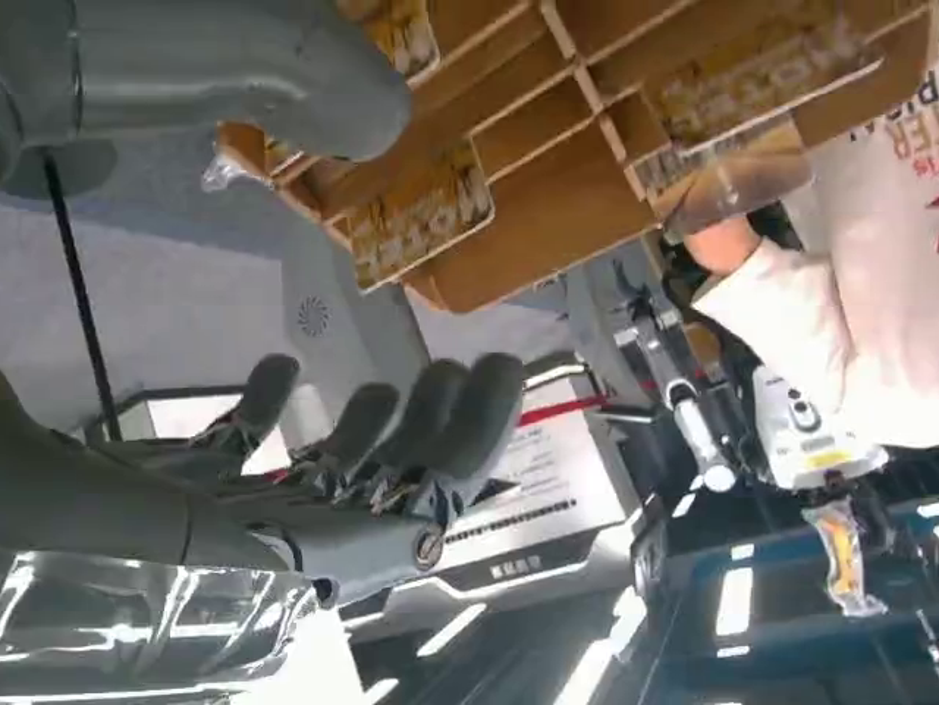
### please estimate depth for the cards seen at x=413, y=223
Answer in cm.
Depth: 22.0 centimeters.

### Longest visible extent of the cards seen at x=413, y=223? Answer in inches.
Estimated 2.1 inches.

